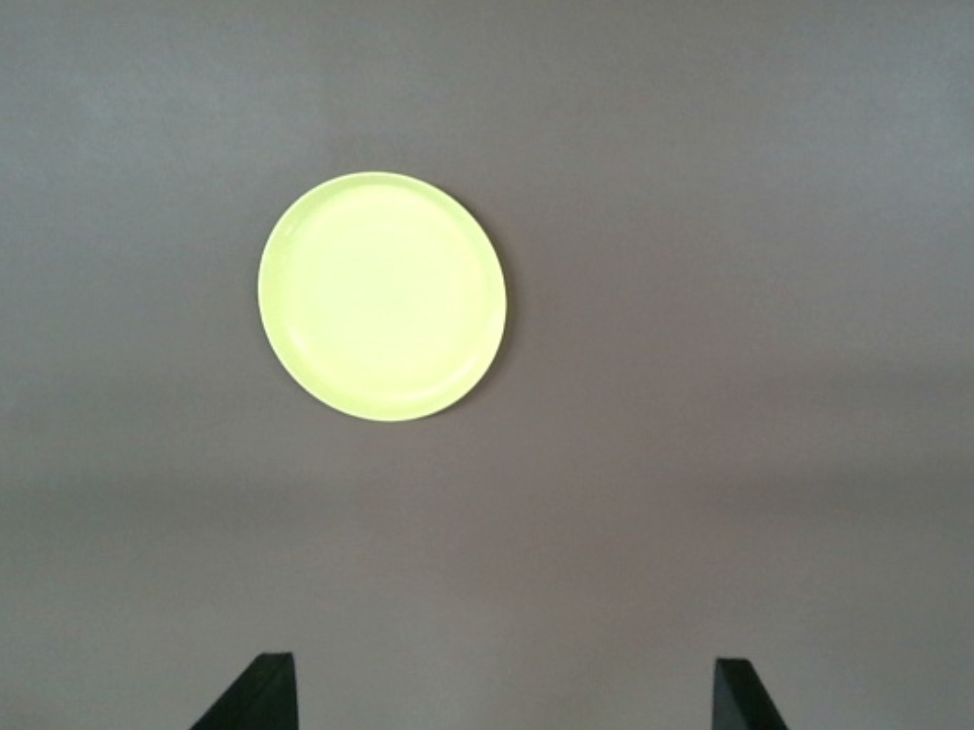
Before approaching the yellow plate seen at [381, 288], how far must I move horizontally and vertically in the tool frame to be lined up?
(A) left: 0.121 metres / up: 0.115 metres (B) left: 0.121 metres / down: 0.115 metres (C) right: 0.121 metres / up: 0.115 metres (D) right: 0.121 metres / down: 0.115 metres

(A) left: 0.121 metres / up: 0.115 metres

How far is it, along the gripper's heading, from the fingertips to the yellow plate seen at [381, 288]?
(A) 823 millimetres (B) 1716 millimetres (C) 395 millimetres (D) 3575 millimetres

(C) 395 millimetres

